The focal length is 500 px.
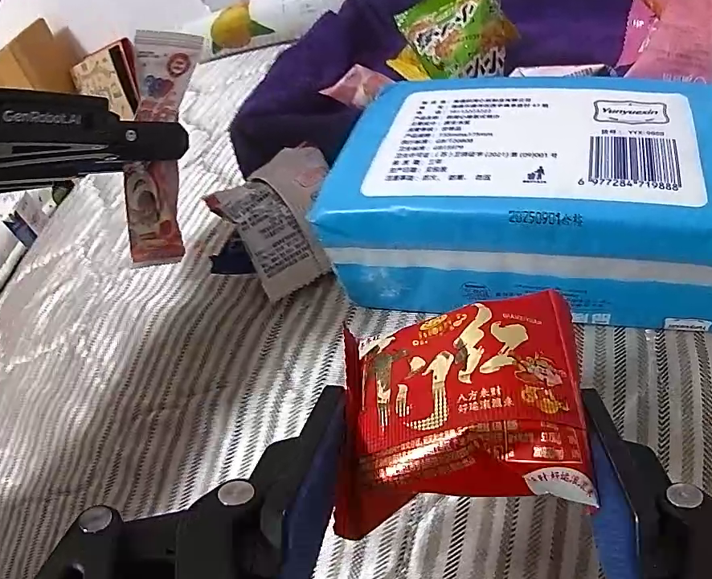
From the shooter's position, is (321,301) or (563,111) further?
(321,301)

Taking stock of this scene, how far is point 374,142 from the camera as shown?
185 millimetres

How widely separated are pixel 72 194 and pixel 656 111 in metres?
0.472

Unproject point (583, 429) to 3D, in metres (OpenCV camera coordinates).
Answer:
(0.044, 0.029, 0.089)

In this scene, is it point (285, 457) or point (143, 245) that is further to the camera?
point (143, 245)

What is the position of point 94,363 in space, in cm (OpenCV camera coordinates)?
(-15.3, 4.2, 25.6)

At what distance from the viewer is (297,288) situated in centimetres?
22.7

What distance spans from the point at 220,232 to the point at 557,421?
0.239 m

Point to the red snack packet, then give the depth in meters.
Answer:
(464, 400), 0.095 meters

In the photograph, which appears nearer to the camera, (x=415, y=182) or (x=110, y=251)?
(x=415, y=182)

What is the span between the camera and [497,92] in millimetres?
182

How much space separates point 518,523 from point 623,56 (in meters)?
0.240

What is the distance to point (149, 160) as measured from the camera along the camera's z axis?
0.222m

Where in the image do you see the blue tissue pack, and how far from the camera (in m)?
(532,183), 0.145 m

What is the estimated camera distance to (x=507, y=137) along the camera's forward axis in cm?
16.2

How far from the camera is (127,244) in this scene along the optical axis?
1.051 feet

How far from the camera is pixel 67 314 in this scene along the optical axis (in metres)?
0.295

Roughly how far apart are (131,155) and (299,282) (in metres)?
0.099

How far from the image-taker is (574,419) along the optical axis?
90 mm
